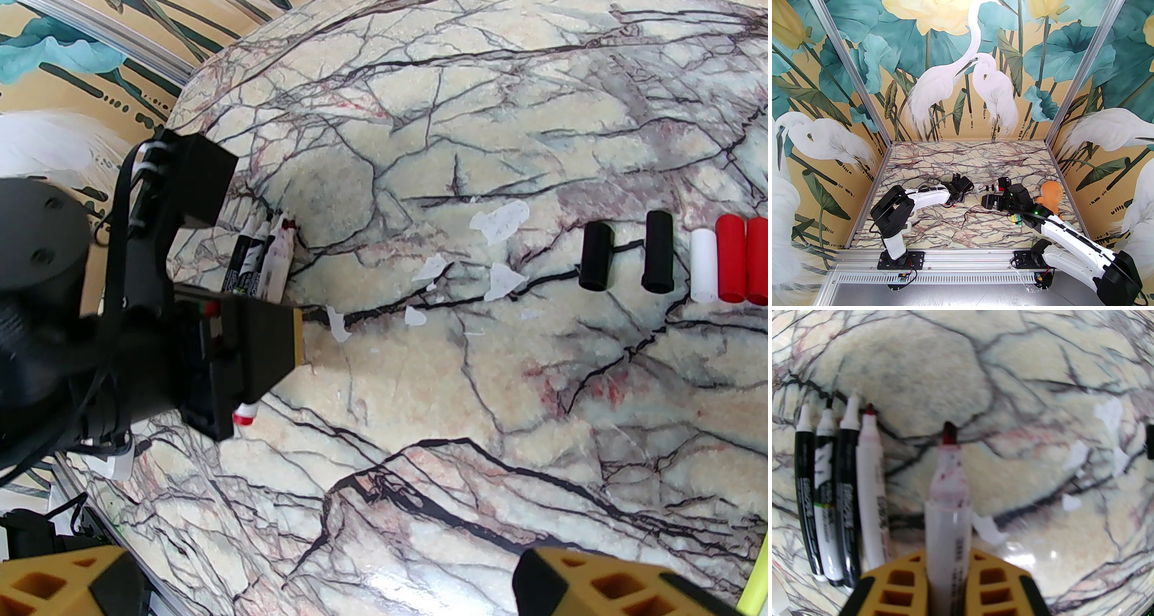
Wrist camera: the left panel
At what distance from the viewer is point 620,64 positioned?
221 mm

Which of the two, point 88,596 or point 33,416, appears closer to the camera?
point 88,596

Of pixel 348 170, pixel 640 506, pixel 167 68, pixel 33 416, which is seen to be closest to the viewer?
pixel 33 416

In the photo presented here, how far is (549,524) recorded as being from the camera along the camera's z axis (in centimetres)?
18.1

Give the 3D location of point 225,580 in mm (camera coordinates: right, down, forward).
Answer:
(-115, 206, 279)

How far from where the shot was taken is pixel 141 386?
0.175 meters

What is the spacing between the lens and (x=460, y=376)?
0.233 metres

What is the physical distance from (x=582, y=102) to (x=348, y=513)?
0.920 feet

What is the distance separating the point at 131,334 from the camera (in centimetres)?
17.5

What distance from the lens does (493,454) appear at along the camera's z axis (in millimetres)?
209

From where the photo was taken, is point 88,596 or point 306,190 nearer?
point 88,596

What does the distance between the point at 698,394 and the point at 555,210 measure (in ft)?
0.402

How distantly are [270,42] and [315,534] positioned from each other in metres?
0.569

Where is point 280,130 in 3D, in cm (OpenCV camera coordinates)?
(-9.7, -17.5, 40.9)

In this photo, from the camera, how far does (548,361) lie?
20.8 centimetres

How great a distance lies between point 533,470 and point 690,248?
129 mm

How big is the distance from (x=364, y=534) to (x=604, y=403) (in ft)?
0.485

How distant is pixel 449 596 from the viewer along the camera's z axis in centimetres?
19.3

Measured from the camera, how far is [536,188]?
237mm

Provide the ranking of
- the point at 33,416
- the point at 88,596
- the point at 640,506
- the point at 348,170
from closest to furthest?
the point at 88,596
the point at 33,416
the point at 640,506
the point at 348,170

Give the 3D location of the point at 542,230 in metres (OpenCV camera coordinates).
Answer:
(0.085, -0.041, 0.229)

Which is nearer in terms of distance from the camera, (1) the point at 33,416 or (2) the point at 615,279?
(1) the point at 33,416

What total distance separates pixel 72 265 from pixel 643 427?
8.84 inches
